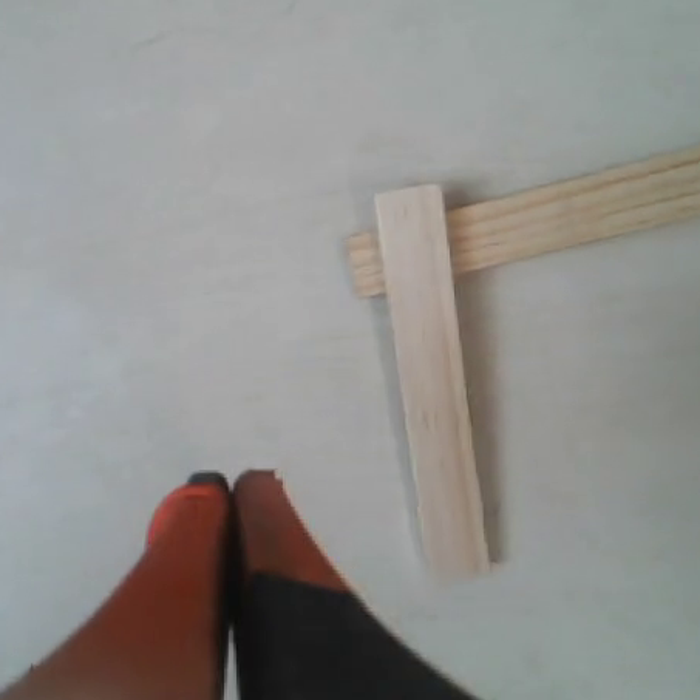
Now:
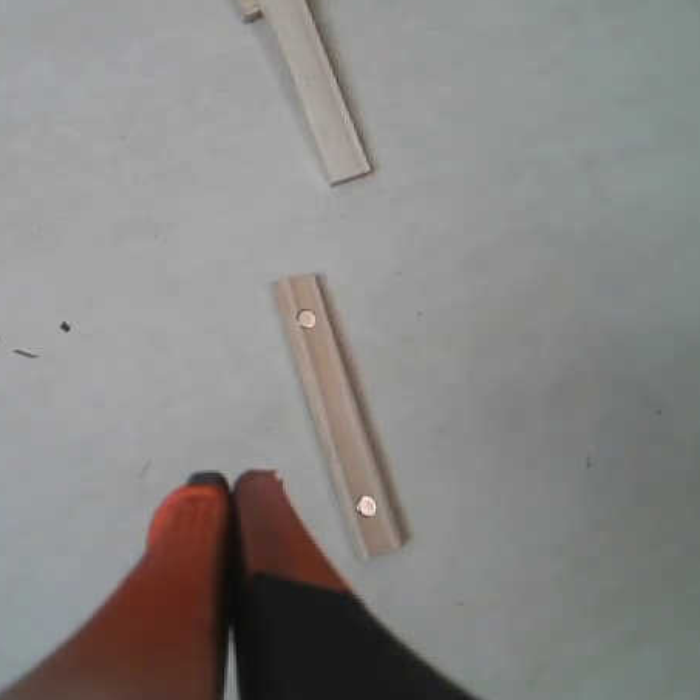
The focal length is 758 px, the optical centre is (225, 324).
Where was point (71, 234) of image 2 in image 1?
[61, 550]
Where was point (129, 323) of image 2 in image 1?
hidden
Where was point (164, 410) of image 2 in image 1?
out of view
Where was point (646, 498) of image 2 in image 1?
out of view
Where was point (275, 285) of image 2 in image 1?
hidden
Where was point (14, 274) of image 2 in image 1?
out of view
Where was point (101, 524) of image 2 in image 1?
out of view
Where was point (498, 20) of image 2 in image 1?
out of view
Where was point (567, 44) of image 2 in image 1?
out of view
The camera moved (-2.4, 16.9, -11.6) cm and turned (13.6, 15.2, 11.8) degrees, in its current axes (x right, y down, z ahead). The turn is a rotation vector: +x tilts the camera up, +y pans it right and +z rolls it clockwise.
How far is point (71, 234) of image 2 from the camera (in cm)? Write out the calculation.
Same point in image 1: (61, 550)
Lens distortion: small
Without the rotation = (61, 550) rotated by (-13.6, -15.2, -11.8) degrees = (-118, 861)
Shift in y = 861 - 234 = 627 px
Pixels from centre = 861 - 324 = 537 px
Depth = (focal length * move down - pixels from centre * move ahead) / shift = (758 * 16.9 - 537 * (-11.6)) / 627 = (12810.2 - (-6229.2)) / 627 = 19039.4 / 627 = 30.4 cm
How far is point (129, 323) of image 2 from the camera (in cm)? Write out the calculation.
Same point in image 1: hidden, so can't triangulate
Estimated depth: about 30.0 cm
